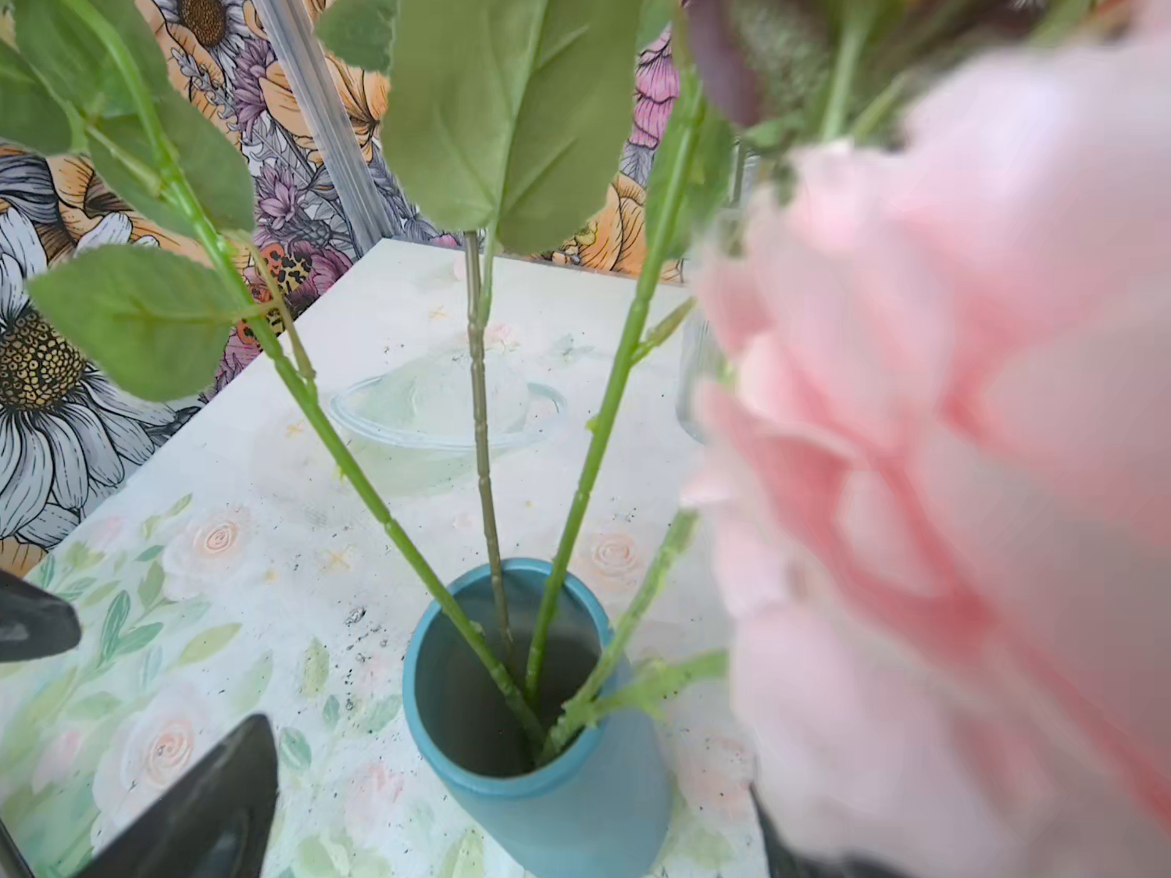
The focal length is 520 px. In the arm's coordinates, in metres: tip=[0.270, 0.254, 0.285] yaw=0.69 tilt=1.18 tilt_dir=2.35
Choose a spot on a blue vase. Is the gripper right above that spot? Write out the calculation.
Blue vase: at (578, 815)
Going straight down, the gripper lands at: (589, 820)
Offset right in the image ≈ -0.005 m
Offset up in the image ≈ 0.002 m
Image right, in the arm's axes = (cos(yaw), sin(yaw)) = (cos(0.69), sin(0.69)) = (0.771, 0.637)
Image up, in the arm's axes = (-sin(yaw), cos(yaw)) = (-0.637, 0.771)
Move = offset right × image right + offset up × image up = -0.005 × (0.771, 0.637) + 0.002 × (-0.637, 0.771) = (-0.005, -0.002) m
Target = tip + move = (0.270, 0.254) + (-0.005, -0.002) = (0.265, 0.252) m
Distance to move = √((-0.005)² + (-0.002)²) = 0.005 m
Lined up (within 0.02 m)? 0.005 < 0.02, so yes
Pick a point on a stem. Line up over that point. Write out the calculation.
Stem: at (537, 662)
Going straight down, the gripper lands at: (589, 820)
Offset right in the image ≈ -0.016 m
Offset up in the image ≈ 0.047 m
Image right, in the arm's axes = (cos(yaw), sin(yaw)) = (cos(0.69), sin(0.69)) = (0.771, 0.637)
Image up, in the arm's axes = (-sin(yaw), cos(yaw)) = (-0.637, 0.771)
Move = offset right × image right + offset up × image up = -0.016 × (0.771, 0.637) + 0.047 × (-0.637, 0.771) = (-0.042, 0.026) m
Target = tip + move = (0.270, 0.254) + (-0.042, 0.026) = (0.228, 0.280) m
Distance to move = √((-0.042)² + 0.026²) = 0.049 m
Lined up before moving (within 0.02 m)? 0.049 ≥ 0.02, so no
